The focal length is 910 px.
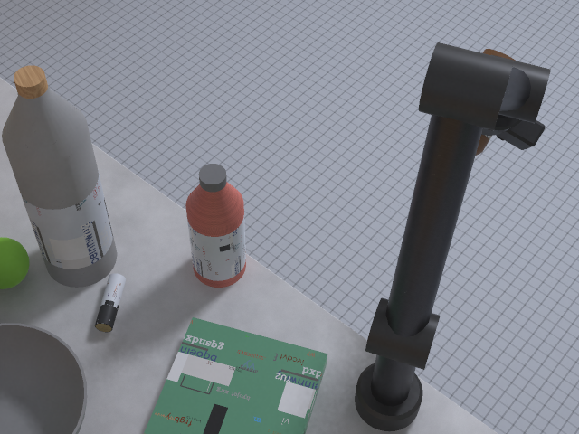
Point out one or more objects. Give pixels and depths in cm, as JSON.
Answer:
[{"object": "bottle", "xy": [59, 182], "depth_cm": 95.2}]

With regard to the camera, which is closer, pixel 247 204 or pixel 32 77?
pixel 32 77

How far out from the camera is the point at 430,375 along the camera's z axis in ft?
6.605

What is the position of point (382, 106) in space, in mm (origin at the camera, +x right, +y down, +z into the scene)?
(256, -306, 2510)

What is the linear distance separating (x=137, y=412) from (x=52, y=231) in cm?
22.4

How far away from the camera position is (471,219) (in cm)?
227.9

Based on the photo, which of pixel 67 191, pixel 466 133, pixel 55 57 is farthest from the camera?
pixel 55 57

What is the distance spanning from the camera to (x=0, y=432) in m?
0.989

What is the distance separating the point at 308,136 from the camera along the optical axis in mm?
2438

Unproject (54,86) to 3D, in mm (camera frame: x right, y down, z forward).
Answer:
(-653, -364, 2534)

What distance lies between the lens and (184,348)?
1.034 meters

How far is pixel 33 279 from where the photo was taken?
111.4 centimetres

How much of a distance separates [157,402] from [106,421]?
64 mm

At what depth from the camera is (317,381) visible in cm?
101.2

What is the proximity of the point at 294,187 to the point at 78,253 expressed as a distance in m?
1.306

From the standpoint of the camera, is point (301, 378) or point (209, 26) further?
point (209, 26)

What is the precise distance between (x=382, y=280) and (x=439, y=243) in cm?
138.0

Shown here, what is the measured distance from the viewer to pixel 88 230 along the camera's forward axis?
1.033 metres
